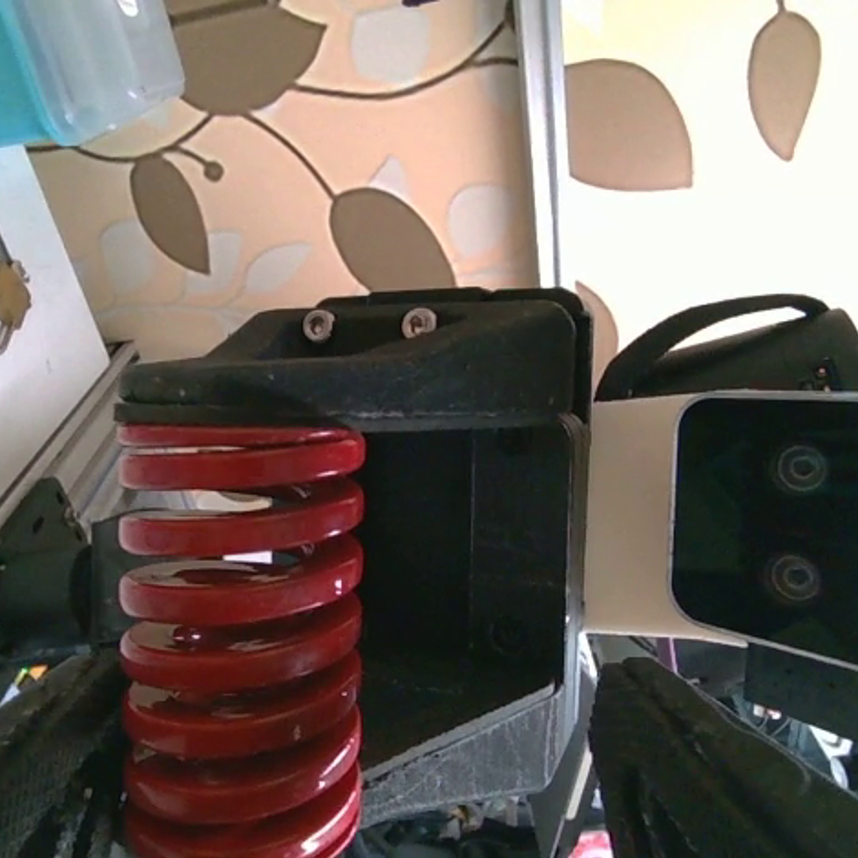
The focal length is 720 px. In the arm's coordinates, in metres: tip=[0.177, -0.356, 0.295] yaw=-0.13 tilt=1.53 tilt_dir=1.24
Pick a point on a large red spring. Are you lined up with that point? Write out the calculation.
Large red spring: pixel (240, 661)
Spot straight below the gripper: left of the image
Error right in the image ≈ -0.024 m, ignoring height (the point only appears right of the landing spot because of the viewpoint)
Error up in the image ≈ -0.010 m
Image right, in the arm's axes = (cos(yaw), sin(yaw)) = (cos(-0.13), sin(-0.13)) = (0.992, -0.130)
Image up, in the arm's axes = (-sin(yaw), cos(yaw)) = (0.130, 0.992)
Move = error right × image right + error up × image up = -0.024 × (0.992, -0.130) + (-0.010) × (0.130, 0.992) = (-0.025, -0.007) m
Goal = tip + move = (0.177, -0.356) + (-0.025, -0.007) = (0.152, -0.363) m
Length of the move = √((-0.025)² + (-0.007)²) = 0.026 m
Lined up (within 0.02 m)? 0.026 ≥ 0.02, so no
